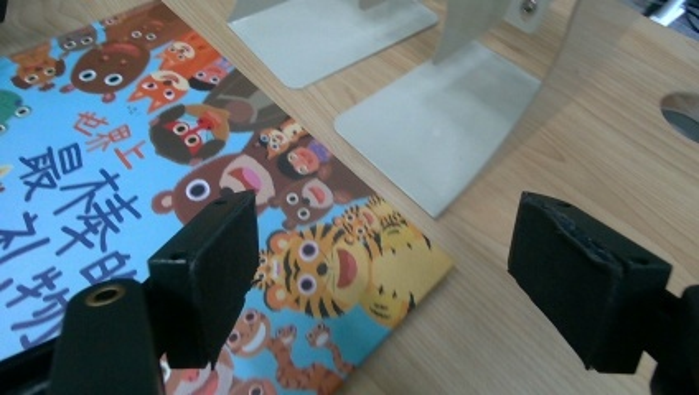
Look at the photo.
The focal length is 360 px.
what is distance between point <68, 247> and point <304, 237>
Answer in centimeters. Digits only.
10.2

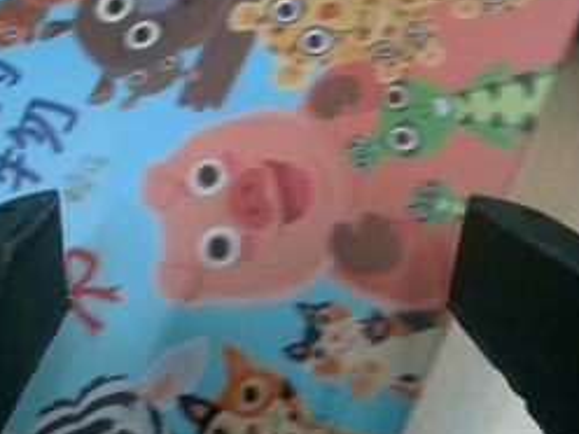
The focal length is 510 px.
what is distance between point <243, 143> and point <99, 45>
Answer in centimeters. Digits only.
6.5

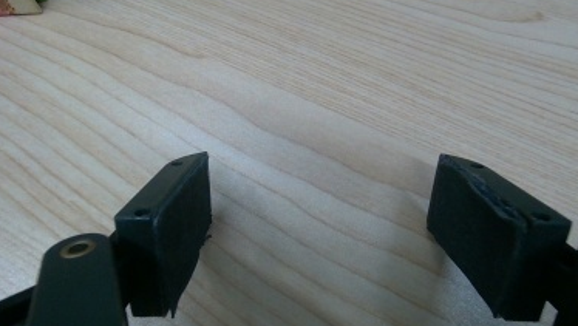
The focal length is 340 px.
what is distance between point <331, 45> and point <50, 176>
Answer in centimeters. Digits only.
11.8

